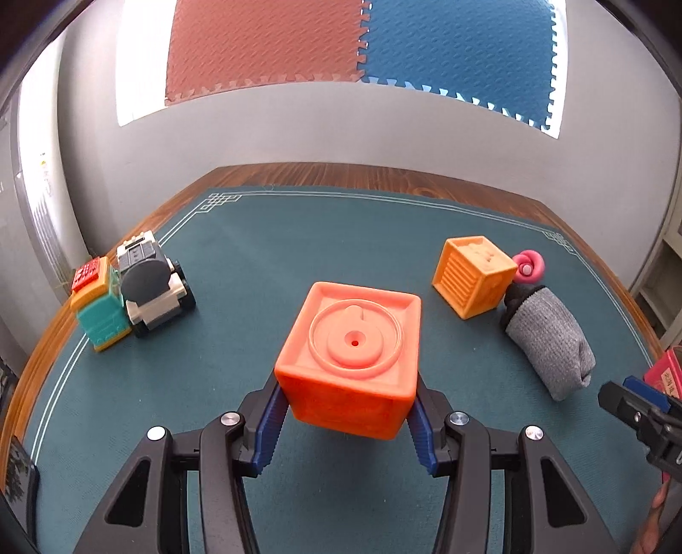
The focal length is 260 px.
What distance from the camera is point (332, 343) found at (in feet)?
0.321

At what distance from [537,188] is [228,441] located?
3.009ft

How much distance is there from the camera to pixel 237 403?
0.160 meters

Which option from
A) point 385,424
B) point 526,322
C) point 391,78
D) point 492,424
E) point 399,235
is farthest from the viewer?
point 391,78

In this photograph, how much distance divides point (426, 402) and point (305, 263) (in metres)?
0.221

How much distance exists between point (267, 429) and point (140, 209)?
1.033m

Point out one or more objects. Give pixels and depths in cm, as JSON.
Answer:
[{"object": "orange-red embossed toy cube", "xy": [351, 356], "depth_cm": 9.3}, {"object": "table mat", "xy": [264, 256], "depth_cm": 28.6}]

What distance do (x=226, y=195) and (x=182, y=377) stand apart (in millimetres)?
382

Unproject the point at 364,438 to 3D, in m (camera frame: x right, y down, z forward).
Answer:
(0.013, 0.087, 0.148)

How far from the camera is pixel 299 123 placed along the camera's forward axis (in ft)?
1.842

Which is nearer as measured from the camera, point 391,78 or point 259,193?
point 259,193

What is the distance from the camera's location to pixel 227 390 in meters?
0.166

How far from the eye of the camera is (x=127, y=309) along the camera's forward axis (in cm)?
17.2

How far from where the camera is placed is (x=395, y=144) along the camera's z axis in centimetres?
58.9

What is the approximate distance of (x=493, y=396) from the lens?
0.553ft

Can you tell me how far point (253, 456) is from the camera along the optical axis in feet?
0.205

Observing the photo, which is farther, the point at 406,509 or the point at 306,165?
the point at 306,165

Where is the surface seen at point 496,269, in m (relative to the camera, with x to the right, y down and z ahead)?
(0.132, -0.026, 0.200)
